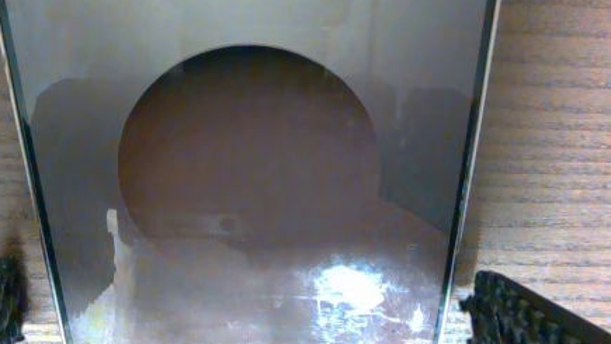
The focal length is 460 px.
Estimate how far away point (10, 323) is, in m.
0.091
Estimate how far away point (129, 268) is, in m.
0.090
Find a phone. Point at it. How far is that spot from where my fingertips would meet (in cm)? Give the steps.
Where the fingertips would meet: pixel (251, 296), depth: about 9.5 cm
Phone: pixel (247, 21), depth: about 7.6 cm
Ahead = object depth - fingertip depth = 7.6 - 9.5 = -1.9 cm
Right of the fingertips: about 0.0 cm
Down from the fingertips: about -5.3 cm
Total distance = sqrt(ahead^2 + right^2 + down^2) = sqrt((-1.9)^2 + 0.0^2 + (-5.3)^2) = 5.6 cm
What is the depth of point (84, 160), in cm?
8.3
